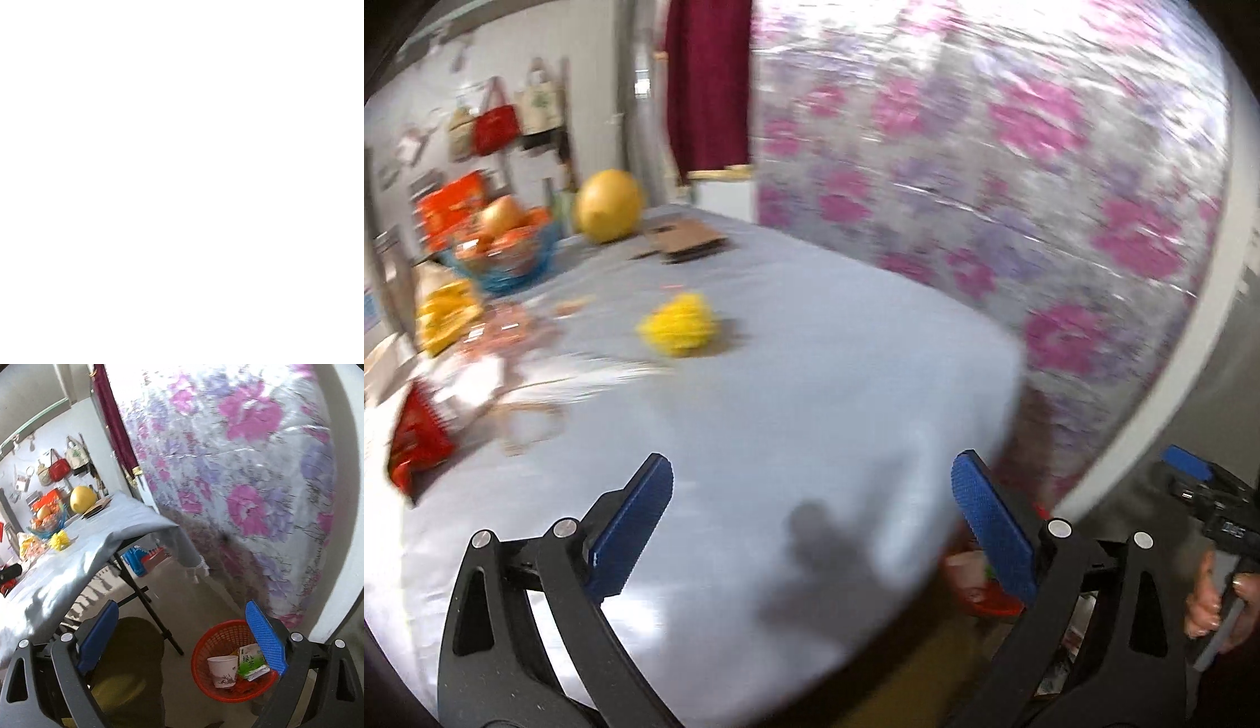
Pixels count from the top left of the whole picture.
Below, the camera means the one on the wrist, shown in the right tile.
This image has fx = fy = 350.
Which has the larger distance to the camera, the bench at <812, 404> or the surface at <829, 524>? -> bench at <812, 404>
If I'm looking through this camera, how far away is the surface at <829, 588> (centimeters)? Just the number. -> 13.5
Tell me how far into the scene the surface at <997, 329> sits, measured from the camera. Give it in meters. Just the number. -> 0.262
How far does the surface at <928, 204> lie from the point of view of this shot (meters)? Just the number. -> 0.438
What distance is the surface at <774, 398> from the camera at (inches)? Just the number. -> 8.6
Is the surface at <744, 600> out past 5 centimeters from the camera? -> Yes.
